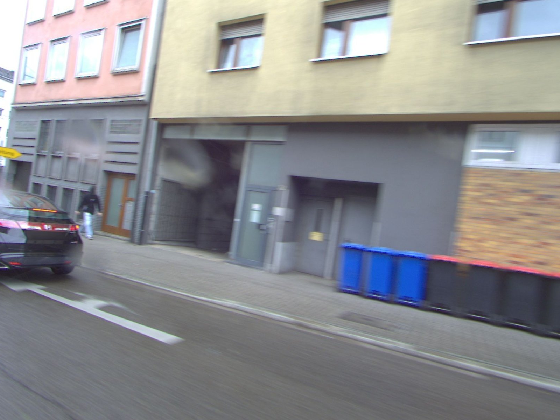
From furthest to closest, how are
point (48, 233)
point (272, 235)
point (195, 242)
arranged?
point (195, 242) > point (272, 235) > point (48, 233)

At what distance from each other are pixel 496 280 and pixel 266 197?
5.49 metres

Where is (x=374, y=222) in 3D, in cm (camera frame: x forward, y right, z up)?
(874, 234, -31)

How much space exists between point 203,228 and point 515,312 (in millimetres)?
10750

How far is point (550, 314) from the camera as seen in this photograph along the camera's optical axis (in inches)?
235

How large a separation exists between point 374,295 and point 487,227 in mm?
2532

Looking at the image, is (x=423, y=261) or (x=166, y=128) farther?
(x=166, y=128)

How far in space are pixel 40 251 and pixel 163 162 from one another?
705 centimetres

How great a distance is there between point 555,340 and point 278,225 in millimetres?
5845

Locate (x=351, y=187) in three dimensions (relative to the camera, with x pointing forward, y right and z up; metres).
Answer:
(9.09, 1.83, 0.55)

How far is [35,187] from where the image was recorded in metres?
15.2

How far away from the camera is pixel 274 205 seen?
946cm

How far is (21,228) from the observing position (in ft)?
16.4

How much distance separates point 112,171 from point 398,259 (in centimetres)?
1038

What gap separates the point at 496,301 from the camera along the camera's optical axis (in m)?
6.37

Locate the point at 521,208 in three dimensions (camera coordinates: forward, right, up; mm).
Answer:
(6748, 4519, 20)

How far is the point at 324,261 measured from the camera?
9506 millimetres

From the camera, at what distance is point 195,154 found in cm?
1313

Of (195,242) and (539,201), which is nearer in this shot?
(539,201)

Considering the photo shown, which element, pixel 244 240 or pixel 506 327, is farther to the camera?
pixel 244 240

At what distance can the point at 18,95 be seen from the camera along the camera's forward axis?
16136mm

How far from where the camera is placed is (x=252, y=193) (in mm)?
9836

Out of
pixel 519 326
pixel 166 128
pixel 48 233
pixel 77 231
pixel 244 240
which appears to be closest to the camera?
pixel 48 233
